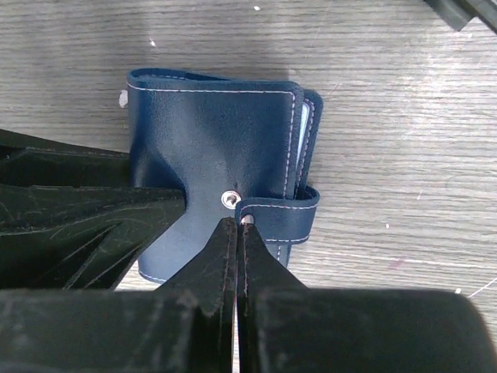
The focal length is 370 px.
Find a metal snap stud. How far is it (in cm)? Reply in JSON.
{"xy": [229, 198], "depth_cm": 15.8}
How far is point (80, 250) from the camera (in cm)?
12.5
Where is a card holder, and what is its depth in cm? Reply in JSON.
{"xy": [224, 131], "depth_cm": 14.3}
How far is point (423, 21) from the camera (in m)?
0.135
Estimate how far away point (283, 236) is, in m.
0.157
